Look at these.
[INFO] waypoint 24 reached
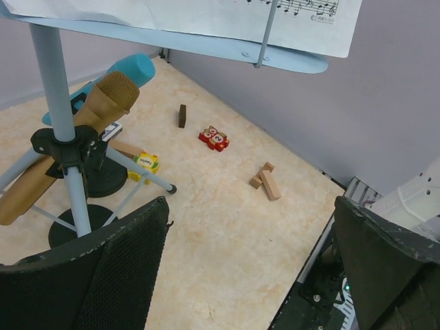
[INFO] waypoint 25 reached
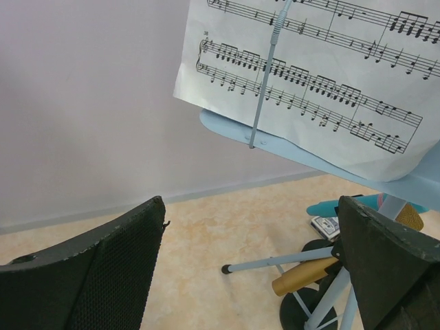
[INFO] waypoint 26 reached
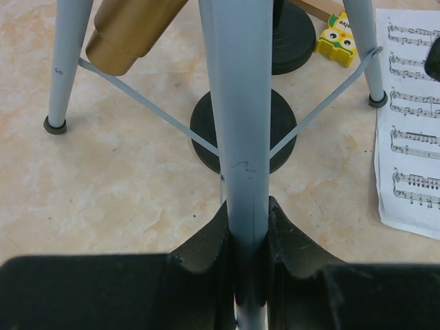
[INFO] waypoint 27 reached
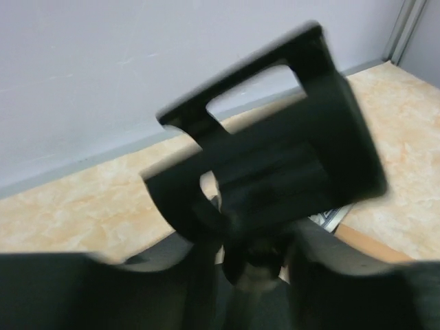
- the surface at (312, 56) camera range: 67 mm
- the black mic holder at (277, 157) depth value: 68 mm
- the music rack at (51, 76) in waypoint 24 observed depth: 263 mm
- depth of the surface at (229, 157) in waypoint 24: 758 mm
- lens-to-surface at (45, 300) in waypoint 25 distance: 67 mm
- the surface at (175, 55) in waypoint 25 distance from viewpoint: 554 mm
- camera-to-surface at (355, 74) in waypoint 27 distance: 482 mm
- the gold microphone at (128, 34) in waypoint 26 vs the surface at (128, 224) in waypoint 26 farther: The surface at (128, 224) in waypoint 26
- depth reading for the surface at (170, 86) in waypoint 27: 368 mm
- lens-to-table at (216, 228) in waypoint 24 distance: 622 mm
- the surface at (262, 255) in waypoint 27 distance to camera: 100 mm
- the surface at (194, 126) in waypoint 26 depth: 310 mm
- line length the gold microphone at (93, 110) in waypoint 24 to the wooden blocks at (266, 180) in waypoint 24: 445 mm
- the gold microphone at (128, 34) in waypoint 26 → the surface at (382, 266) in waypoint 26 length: 179 mm
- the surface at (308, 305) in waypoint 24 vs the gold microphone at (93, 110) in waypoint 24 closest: The gold microphone at (93, 110) in waypoint 24
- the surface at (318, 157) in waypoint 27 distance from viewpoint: 66 mm
